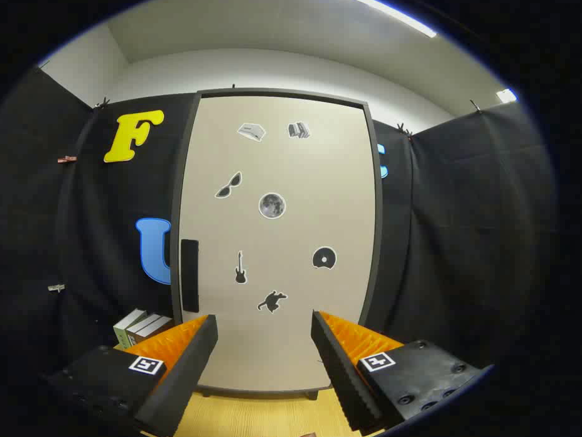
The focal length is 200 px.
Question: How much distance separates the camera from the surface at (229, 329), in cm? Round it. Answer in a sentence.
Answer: Along the camera's viewing axis, the surface at (229, 329) is 28 centimeters out.

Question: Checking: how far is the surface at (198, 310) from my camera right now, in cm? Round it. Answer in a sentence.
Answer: The surface at (198, 310) is at a depth of 28 centimeters.

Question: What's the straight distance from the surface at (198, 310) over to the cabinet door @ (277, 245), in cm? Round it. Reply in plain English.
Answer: Straight-line distance, the surface at (198, 310) to the cabinet door @ (277, 245): 19 centimeters.

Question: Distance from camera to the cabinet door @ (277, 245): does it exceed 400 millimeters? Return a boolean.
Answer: false

